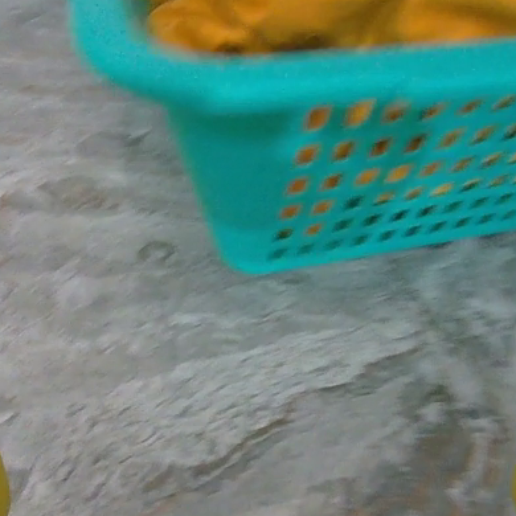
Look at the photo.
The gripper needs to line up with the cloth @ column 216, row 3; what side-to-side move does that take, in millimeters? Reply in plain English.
My estimate is 15mm to the left.
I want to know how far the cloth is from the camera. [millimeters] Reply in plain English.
Depth: 199mm.
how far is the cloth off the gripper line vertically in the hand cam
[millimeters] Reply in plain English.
About 82mm up.
